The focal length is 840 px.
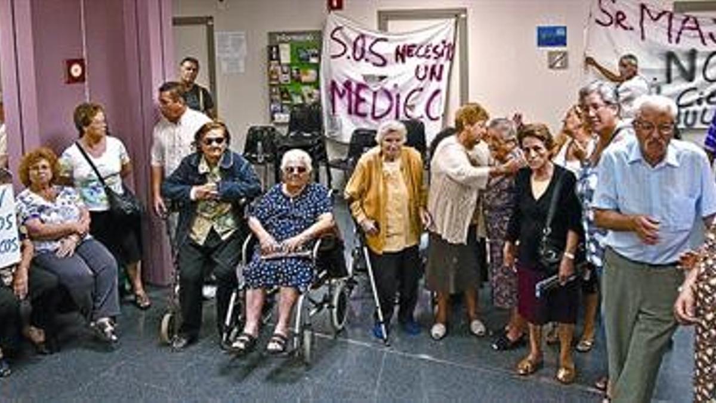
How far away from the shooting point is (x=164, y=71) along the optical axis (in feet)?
17.8

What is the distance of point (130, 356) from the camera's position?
4344 millimetres

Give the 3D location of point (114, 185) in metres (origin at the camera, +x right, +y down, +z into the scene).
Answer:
(-1.45, -0.09, 4.99)

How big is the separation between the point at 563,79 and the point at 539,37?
0.44 m

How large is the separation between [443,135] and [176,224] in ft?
5.14

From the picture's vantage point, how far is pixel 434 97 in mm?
7969

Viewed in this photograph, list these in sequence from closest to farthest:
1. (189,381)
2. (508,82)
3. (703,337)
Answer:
(703,337)
(189,381)
(508,82)

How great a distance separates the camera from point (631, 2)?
24.4 feet

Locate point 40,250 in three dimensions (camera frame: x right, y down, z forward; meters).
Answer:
(-1.66, 0.26, 4.39)

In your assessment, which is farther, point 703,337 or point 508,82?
point 508,82

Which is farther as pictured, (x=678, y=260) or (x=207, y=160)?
(x=207, y=160)

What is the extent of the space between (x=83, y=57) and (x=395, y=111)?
3.50 m

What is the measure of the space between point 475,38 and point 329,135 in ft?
5.54

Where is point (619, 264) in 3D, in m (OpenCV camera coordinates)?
(0.92, 0.22, 2.96)

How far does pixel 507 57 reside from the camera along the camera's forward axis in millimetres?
7785

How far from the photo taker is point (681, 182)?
2797 millimetres

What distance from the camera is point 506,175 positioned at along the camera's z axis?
4.13 metres

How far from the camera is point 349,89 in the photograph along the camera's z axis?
8.16m

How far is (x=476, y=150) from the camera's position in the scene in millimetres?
4301

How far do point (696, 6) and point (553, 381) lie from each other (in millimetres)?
4704

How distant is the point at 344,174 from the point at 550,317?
4647 mm

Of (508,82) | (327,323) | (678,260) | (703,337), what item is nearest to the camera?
(703,337)
